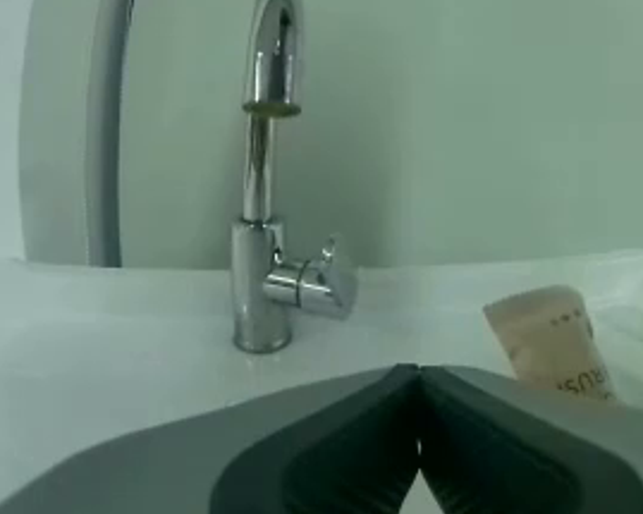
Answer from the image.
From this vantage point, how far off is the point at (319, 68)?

Approximately 16.9 inches

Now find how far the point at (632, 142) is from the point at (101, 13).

Approximately 33.6 inches

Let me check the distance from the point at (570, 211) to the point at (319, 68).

Approximately 18.0 inches

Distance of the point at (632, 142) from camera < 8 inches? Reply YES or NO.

NO

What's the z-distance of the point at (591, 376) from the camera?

Approximately 4.7 inches

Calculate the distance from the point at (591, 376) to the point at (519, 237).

Approximately 17.3 inches

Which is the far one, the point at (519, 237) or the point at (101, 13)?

The point at (519, 237)

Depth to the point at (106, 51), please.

Approximately 16.1 inches

